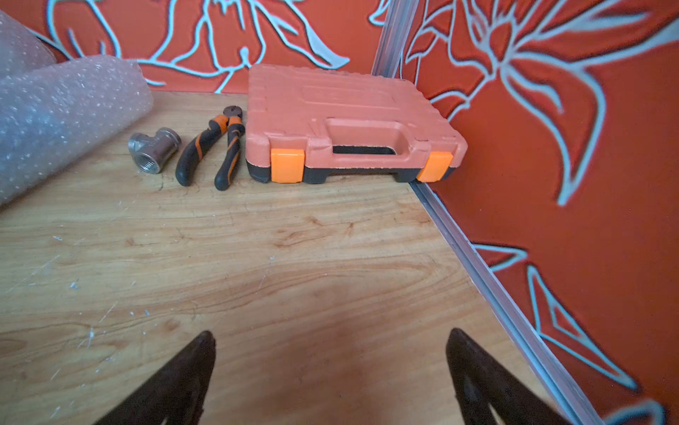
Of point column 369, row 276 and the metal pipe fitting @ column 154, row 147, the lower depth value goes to point column 369, row 276.
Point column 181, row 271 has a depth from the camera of 19 centimetres.
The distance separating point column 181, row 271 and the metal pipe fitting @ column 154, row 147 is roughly 14 centimetres.
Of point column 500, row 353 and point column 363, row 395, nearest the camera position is point column 363, row 395.
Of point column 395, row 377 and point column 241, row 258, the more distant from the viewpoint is point column 241, row 258.
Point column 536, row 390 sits 18 centimetres from the camera.
